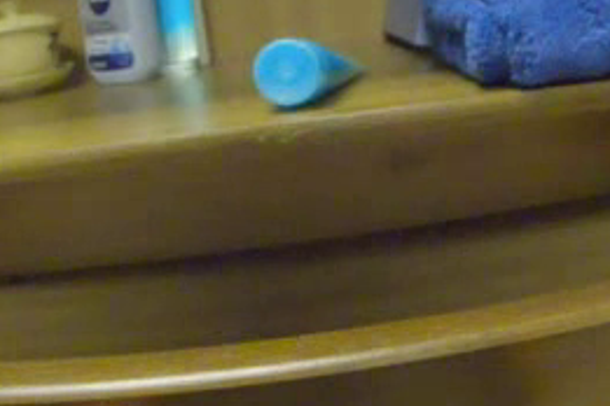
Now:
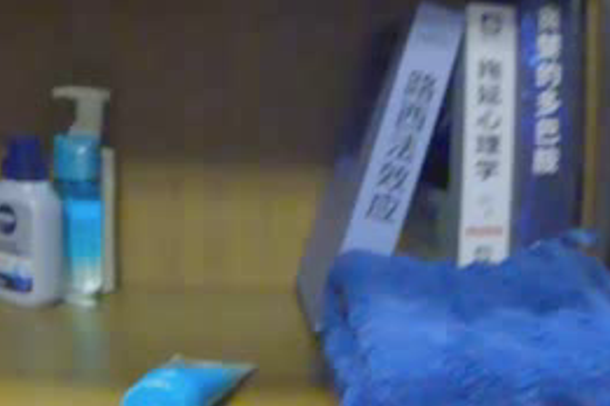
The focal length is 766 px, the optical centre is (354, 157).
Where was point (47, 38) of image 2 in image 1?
out of view
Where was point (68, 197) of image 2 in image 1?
out of view
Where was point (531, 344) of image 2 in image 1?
out of view
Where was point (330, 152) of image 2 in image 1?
out of view
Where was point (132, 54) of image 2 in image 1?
out of view
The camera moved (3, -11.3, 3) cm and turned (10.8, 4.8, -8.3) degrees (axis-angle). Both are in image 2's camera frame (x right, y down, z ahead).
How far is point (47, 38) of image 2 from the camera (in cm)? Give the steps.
In image 1: out of view, so can't triangulate
Depth by eye ≈ 60.7 cm
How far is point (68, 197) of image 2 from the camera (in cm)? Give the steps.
In image 1: out of view, so can't triangulate
Depth by eye ≈ 54.6 cm
